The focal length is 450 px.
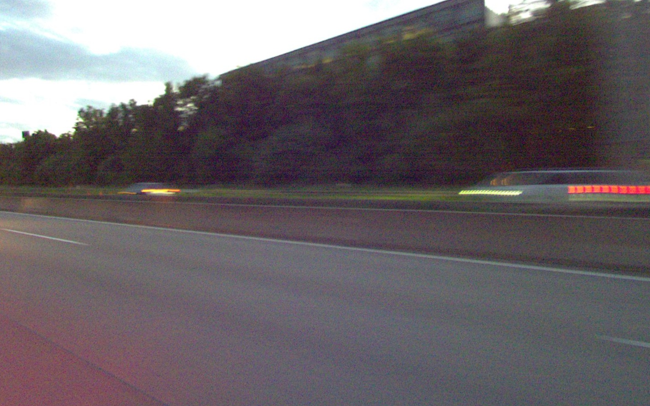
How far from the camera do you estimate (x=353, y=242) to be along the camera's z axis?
1095 centimetres

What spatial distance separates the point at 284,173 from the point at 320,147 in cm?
452

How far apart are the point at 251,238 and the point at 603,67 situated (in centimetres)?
3026

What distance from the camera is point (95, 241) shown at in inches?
464

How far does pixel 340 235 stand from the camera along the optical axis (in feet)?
36.9

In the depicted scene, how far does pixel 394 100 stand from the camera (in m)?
42.5

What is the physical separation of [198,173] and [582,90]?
131ft

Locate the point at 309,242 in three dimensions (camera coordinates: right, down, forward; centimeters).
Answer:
(-42, 98, 1147)

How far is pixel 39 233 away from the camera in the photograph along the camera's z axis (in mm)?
13770

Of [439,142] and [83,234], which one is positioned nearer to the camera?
[83,234]

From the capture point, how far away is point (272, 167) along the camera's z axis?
46043 mm

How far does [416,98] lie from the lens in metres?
44.6

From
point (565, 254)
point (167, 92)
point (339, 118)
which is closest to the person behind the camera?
point (565, 254)

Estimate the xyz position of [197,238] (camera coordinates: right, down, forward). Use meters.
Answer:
(-3.63, 0.97, 12.49)

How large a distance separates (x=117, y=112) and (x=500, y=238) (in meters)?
72.8

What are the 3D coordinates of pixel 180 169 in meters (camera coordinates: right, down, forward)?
(-19.33, -4.32, 58.32)

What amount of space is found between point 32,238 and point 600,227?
13826mm

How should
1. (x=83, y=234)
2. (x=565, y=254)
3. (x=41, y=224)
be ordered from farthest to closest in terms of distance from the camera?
(x=41, y=224), (x=83, y=234), (x=565, y=254)

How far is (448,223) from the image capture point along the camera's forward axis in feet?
31.9

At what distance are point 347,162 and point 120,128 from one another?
154 ft

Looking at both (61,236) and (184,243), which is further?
(61,236)

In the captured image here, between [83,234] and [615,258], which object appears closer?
[615,258]

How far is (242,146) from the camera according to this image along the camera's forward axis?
50247mm
